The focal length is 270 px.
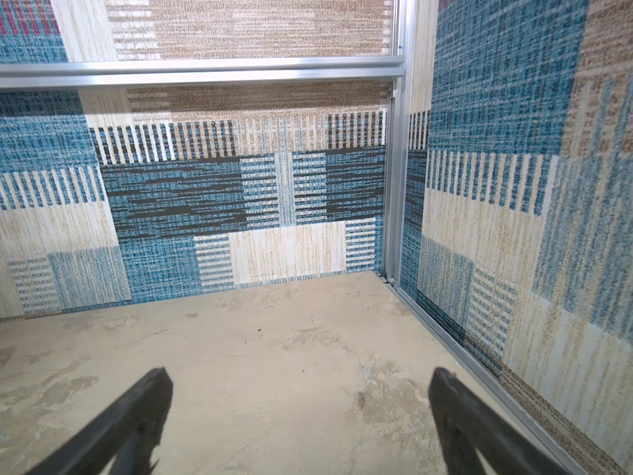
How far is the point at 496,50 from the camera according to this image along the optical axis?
1.092 feet

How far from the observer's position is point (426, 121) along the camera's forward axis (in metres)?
0.477

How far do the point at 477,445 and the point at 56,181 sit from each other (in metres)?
0.652

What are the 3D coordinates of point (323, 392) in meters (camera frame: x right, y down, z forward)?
(0.007, 0.173, 0.322)

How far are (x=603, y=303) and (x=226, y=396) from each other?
39.3 centimetres

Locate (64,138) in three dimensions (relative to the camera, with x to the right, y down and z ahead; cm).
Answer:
(-44.1, -16.1, 43.3)

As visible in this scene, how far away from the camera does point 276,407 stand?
0.303m

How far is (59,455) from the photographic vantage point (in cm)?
5.7

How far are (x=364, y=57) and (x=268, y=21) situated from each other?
0.174 m

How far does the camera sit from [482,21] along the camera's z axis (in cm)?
34.7

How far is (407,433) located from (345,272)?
0.369 metres

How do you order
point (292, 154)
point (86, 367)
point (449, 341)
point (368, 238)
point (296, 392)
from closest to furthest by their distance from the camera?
point (296, 392), point (86, 367), point (449, 341), point (292, 154), point (368, 238)

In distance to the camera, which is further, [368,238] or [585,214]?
[368,238]

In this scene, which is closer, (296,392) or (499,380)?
(296,392)

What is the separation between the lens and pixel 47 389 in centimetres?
32.2

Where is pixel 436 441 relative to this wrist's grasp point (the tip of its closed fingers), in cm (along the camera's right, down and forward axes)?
(12.4, 13.8, 17.8)

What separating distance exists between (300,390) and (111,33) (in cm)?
57.6

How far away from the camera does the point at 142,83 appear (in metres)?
0.393

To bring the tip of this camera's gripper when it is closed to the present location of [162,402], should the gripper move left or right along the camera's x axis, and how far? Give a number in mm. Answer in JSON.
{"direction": "left", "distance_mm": 45}

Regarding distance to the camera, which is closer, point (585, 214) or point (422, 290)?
point (585, 214)

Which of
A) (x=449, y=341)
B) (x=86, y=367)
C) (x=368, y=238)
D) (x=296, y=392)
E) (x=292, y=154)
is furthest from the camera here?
(x=368, y=238)

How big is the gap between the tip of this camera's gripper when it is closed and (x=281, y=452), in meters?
0.222

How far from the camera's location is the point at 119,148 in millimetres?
458

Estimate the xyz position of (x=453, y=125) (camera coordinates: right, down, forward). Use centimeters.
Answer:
(20.3, -15.7, 41.5)

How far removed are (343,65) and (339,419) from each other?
0.479 meters

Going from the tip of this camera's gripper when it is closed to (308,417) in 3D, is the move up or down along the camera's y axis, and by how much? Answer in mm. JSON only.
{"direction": "down", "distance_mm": 134}

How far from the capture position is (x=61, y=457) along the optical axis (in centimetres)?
5.6
